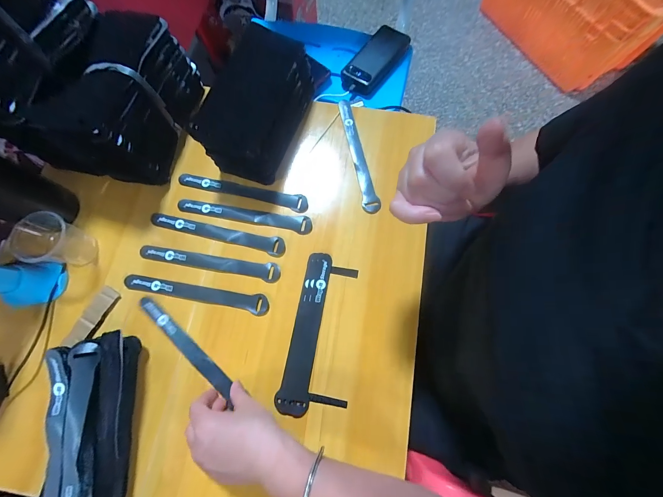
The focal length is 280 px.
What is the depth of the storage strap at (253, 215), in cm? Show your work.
Endpoints: (179, 201), (312, 227)
Physical size ≈ 19.9 cm
Size in the image = sqrt((312 - 179)^2 + (227 - 201)^2) = 136 px
Distance from the camera = focal length * physical size / size in the image = 280 * 19.9 / 136 = 41.0 cm
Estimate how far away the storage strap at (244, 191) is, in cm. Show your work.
Endpoints: (178, 180), (308, 205)
Physical size ≈ 19.8 cm
Size in the image = sqrt((308 - 178)^2 + (205 - 180)^2) = 132 px
Distance from the camera = focal length * physical size / size in the image = 280 * 19.8 / 132 = 42.0 cm
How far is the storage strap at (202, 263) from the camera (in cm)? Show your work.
Endpoints: (140, 254), (280, 273)
Physical size ≈ 19.9 cm
Size in the image = sqrt((280 - 140)^2 + (273 - 254)^2) = 141 px
Distance from the camera = focal length * physical size / size in the image = 280 * 19.9 / 141 = 39.5 cm
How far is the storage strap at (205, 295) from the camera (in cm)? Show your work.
Endpoints: (124, 284), (269, 306)
Physical size ≈ 19.8 cm
Size in the image = sqrt((269 - 124)^2 + (306 - 284)^2) = 147 px
Distance from the camera = focal length * physical size / size in the image = 280 * 19.8 / 147 = 37.7 cm
